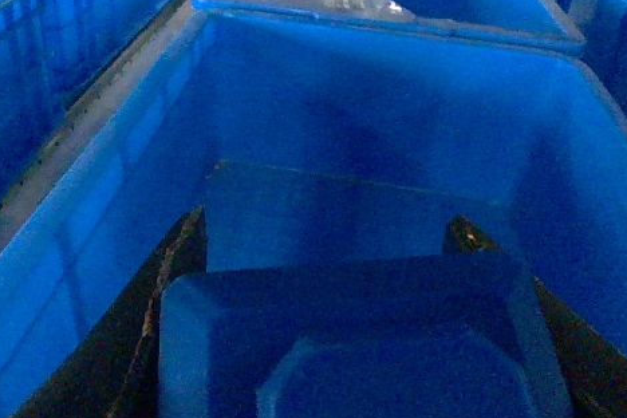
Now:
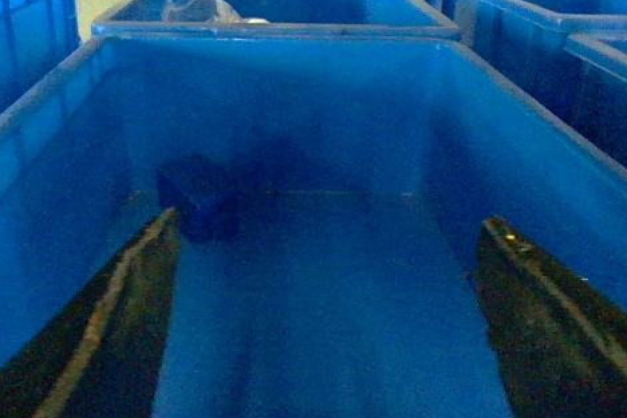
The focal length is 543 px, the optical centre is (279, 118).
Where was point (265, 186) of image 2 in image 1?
[348, 174]
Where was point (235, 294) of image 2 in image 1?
hidden
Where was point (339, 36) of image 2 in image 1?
[450, 38]
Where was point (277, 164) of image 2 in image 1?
[364, 154]
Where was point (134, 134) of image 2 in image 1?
[225, 108]
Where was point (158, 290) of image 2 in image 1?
on the gripper
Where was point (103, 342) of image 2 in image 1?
on the gripper
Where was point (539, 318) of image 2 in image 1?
on the gripper
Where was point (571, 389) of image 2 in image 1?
on the gripper
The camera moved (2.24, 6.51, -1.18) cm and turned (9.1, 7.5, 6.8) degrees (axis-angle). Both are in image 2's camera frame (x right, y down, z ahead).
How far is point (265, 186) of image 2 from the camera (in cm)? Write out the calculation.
In image 1: (348, 174)
Lens distortion: small
With the camera's turn undone = (348, 174) rotated by (-9.1, -7.5, -6.8) degrees = (289, 258)
Parallax in y = 258 - 186 = 72 px
Pixels from centre = 258 - 118 = 140 px
Depth = (focal length * move down - pixels from centre * move ahead) / parallax = (543 * 6.51 - 140 * (-1.18)) / 72 = (3534.93 - (-165.2)) / 72 = 3700.13 / 72 = 51.4 cm
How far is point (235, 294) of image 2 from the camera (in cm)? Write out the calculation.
In image 1: hidden, so can't triangulate
Estimated depth ≈ 40.5 cm
